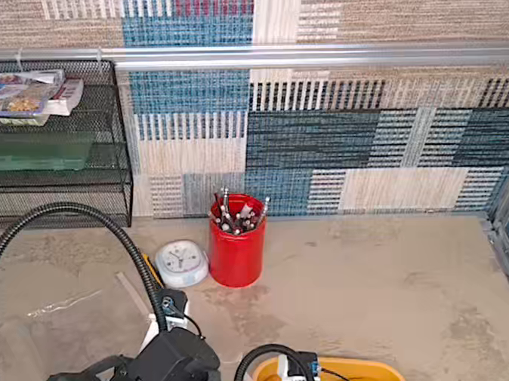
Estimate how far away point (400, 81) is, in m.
1.029
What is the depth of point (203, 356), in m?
0.524
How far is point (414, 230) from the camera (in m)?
1.222
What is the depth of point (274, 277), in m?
1.152
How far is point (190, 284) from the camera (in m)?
1.113
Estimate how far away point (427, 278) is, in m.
1.129
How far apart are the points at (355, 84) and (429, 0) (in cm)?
17.5
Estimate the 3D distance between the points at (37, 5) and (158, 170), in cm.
38.1
